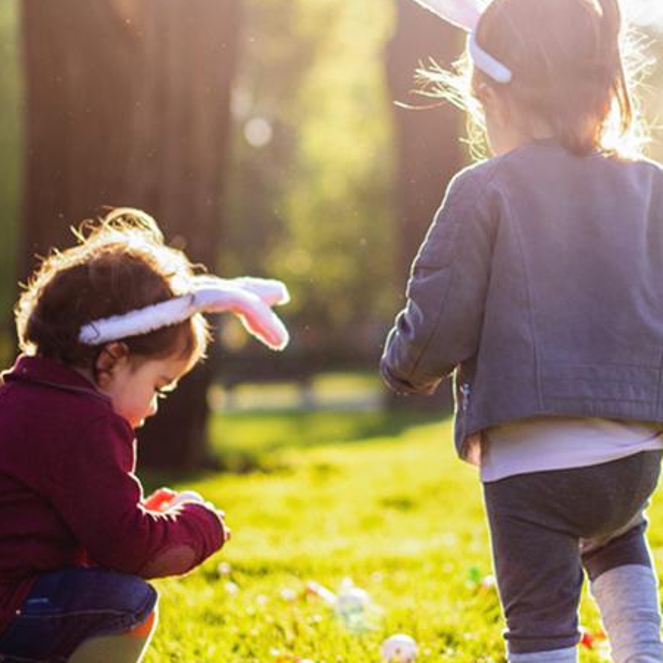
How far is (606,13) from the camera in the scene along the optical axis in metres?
3.14

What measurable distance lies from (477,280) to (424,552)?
2958 mm

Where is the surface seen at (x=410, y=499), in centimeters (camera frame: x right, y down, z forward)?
(44, 93, 792)

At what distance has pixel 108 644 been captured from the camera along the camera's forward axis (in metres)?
3.05

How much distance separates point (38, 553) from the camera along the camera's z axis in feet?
9.97

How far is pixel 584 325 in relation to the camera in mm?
2985

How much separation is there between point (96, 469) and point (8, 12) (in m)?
28.3

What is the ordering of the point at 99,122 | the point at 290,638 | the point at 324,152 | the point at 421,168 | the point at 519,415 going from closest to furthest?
the point at 519,415, the point at 290,638, the point at 99,122, the point at 421,168, the point at 324,152

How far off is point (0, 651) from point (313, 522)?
396 centimetres

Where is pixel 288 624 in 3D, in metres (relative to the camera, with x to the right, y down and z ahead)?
(-0.13, 0.90, 4.41)

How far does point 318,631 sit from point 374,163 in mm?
30599

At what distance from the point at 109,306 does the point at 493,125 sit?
947 mm

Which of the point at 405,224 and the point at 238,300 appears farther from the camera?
the point at 405,224

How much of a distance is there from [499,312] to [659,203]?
46 centimetres

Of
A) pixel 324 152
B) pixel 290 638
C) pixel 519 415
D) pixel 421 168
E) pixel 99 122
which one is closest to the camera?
pixel 519 415

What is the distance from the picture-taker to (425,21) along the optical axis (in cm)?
1348

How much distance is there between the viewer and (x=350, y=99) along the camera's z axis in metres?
34.6

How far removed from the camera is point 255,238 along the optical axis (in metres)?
36.2

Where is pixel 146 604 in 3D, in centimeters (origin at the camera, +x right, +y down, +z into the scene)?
(-40, 59, 307)

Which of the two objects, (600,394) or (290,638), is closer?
(600,394)

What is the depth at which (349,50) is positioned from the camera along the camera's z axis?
31.5 m

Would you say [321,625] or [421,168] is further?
[421,168]

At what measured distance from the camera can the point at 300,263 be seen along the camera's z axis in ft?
122
